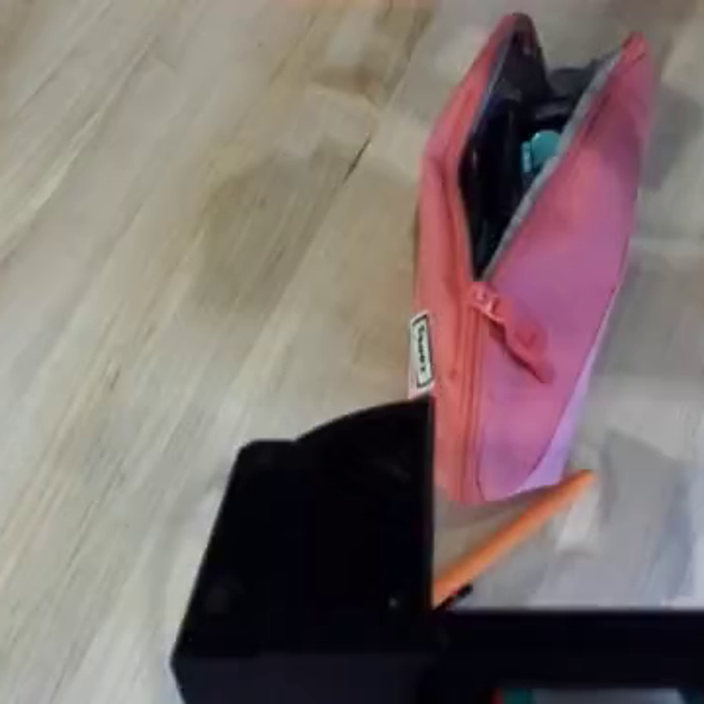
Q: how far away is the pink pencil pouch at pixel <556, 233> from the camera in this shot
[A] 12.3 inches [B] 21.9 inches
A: [A] 12.3 inches
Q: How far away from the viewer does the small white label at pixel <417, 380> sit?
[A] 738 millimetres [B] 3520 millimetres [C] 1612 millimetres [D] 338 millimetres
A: [D] 338 millimetres
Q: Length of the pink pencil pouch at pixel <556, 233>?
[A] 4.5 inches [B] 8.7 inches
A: [B] 8.7 inches
